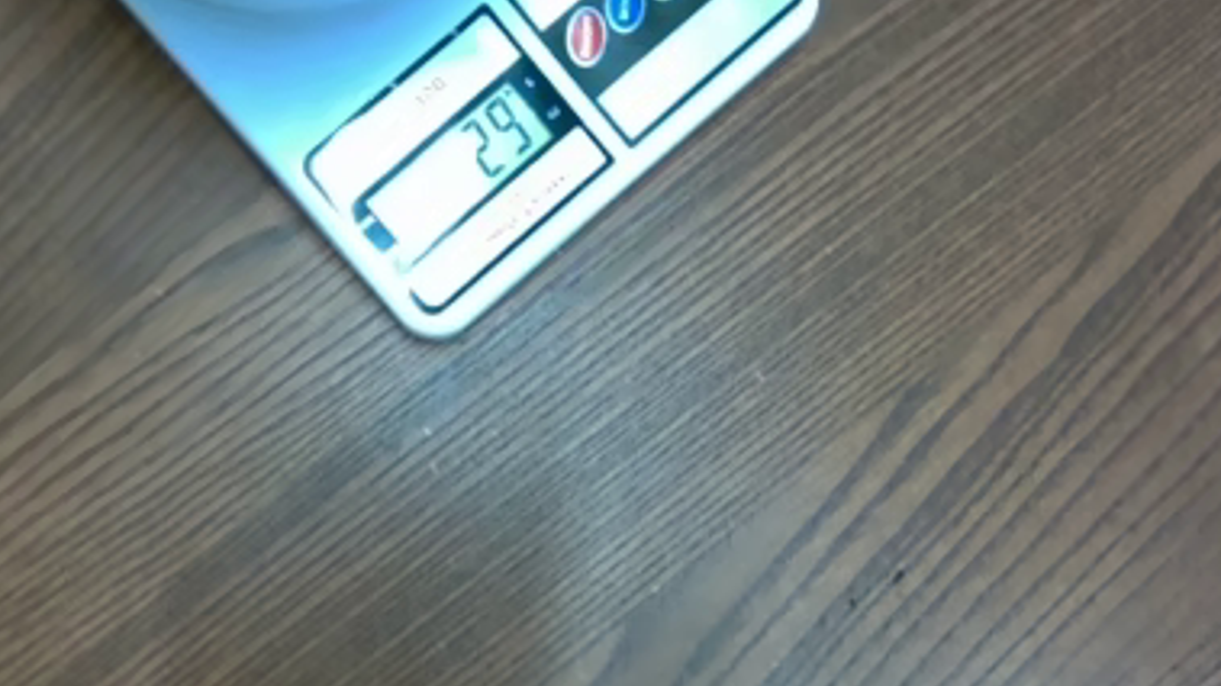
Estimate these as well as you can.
Across, is the display near x=500, y=133 bigger than 40 millimetres? Answer yes or no.
No
Guess the length of the display near x=500, y=133. Roughly is fine.
Around 53 millimetres
How far into the scene is the scale, counting from the camera? Roughly is fine.
Around 286 millimetres
Let me know the depth of the display near x=500, y=133. Roughly is fine.
Around 288 millimetres
